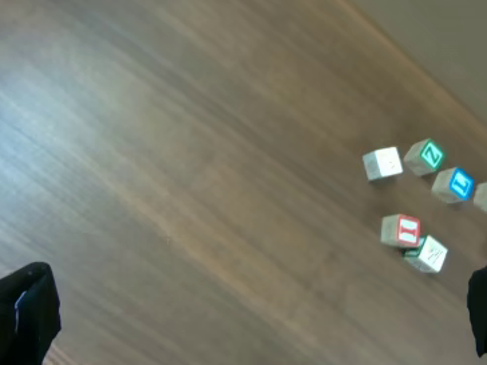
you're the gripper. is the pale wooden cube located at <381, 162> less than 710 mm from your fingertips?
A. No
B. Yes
B. Yes
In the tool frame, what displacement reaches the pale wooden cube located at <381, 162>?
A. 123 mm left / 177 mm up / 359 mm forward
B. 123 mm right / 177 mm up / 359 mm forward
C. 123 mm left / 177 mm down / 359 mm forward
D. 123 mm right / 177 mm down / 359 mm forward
D. 123 mm right / 177 mm down / 359 mm forward
